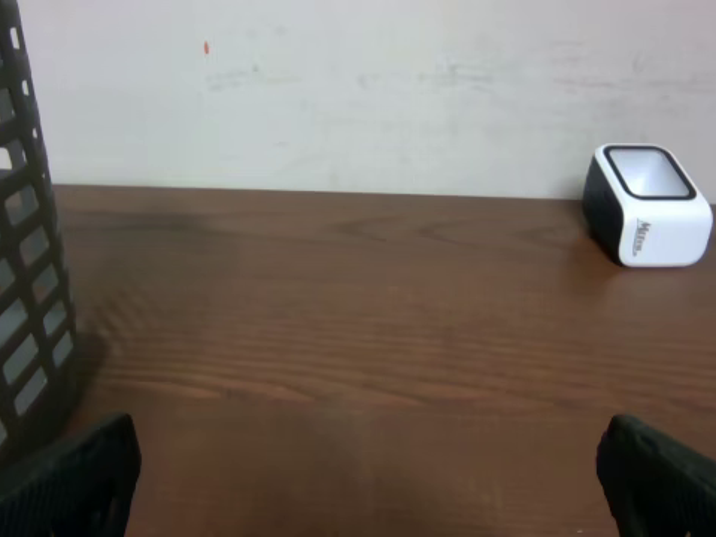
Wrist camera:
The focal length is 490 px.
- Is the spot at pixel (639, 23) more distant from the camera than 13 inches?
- yes
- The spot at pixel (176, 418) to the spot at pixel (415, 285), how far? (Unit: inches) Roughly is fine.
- Looks like 9 inches.
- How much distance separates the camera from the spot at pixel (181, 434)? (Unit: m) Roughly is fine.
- Looks like 0.30 metres.
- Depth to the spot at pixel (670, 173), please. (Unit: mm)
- Maybe 470 millimetres.
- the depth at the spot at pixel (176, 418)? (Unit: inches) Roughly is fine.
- Roughly 12 inches from the viewpoint.
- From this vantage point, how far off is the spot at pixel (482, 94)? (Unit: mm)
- 545 millimetres from the camera.
